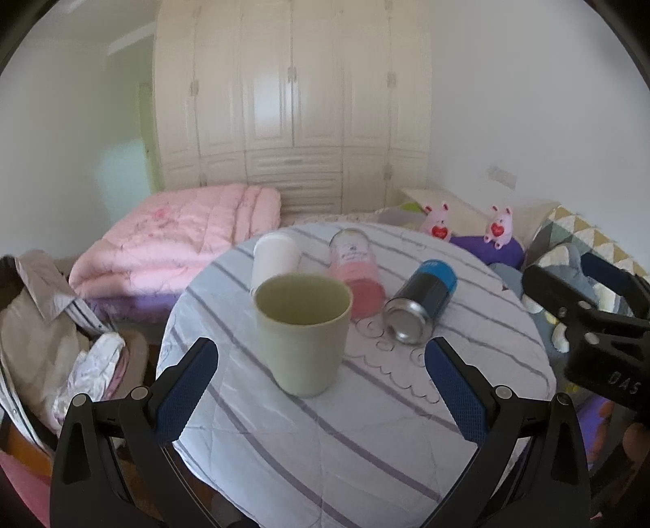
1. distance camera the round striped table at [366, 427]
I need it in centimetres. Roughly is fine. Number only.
19
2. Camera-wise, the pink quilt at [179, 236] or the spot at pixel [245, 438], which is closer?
spot at pixel [245, 438]
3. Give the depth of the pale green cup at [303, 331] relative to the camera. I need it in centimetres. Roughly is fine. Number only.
17
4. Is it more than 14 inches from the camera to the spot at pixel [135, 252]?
yes
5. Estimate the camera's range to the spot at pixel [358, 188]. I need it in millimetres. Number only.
2051
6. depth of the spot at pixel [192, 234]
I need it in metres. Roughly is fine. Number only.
0.92
